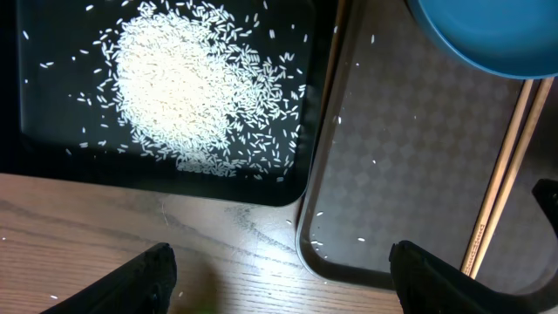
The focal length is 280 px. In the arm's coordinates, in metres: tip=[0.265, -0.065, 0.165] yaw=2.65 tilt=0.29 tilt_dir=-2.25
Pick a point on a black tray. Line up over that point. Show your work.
Black tray: at (421, 109)
Going straight down, the gripper lands at: (269, 161)
Gap right in the picture ≈ 0.140 m
Gap up in the picture ≈ 0.050 m
Picture right, in the arm's axes = (cos(yaw), sin(yaw)) = (cos(2.65), sin(2.65)) = (-0.882, 0.472)
Picture up, in the arm's axes = (-sin(yaw), cos(yaw)) = (-0.472, -0.882)
Move = gap right × picture right + gap up × picture up = 0.140 × (-0.882, 0.472) + 0.050 × (-0.472, -0.882) = (-0.147, 0.022) m
New position = tip + move = (0.265, -0.065) + (-0.147, 0.022) = (0.118, -0.043) m
Length of the move = √((-0.147)² + 0.022²) = 0.149 m
Lined up to begin with (within 0.02 m)? 0.149 ≥ 0.02, so no
